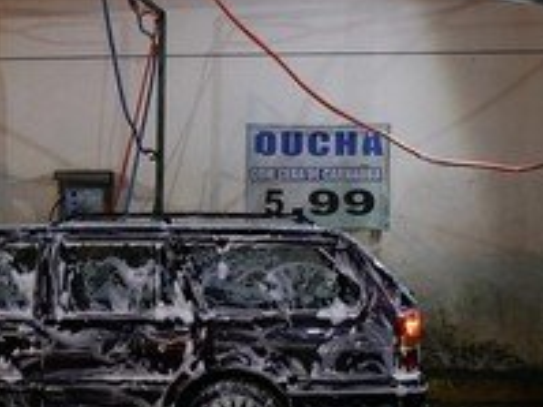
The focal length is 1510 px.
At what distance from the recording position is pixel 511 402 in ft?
44.7

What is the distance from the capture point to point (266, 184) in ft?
46.8

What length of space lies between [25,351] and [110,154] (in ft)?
17.0

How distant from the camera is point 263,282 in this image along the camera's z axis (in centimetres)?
974

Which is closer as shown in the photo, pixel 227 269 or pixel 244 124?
pixel 227 269

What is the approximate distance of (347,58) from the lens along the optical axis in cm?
1428

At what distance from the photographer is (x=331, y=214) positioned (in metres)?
14.2

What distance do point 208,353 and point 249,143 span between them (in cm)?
500

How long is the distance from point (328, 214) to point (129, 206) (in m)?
1.88

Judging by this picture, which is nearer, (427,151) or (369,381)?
(369,381)

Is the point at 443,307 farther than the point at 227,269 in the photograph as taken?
Yes

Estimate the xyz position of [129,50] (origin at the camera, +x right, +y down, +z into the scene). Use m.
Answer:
(-1.35, -1.45, 14.32)

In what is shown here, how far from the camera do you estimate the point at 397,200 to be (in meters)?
14.3

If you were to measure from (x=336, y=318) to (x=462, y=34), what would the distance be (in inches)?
211

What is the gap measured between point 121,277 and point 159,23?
493 centimetres

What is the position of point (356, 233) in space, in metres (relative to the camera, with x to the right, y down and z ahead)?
(0.78, 0.28, 14.26)

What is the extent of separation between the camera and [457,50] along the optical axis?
1429 centimetres

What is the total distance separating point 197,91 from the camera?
14327 millimetres

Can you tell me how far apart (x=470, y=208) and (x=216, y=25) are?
115 inches

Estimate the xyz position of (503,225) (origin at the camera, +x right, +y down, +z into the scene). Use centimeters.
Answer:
(213, 20, 1427)

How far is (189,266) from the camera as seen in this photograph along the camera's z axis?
9738 millimetres
